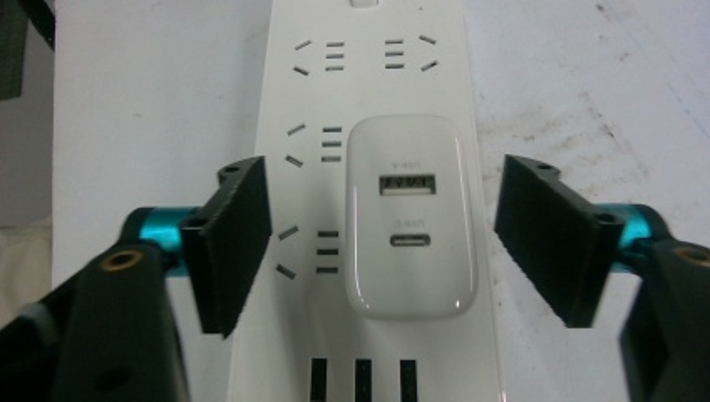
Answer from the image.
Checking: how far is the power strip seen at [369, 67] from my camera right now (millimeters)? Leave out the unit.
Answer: 152
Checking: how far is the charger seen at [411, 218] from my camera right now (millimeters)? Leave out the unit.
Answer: 124
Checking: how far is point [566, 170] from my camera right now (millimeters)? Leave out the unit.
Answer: 162
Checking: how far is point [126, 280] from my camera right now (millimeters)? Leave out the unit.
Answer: 63
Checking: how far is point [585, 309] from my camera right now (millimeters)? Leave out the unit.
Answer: 76
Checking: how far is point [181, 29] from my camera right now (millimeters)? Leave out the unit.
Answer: 206
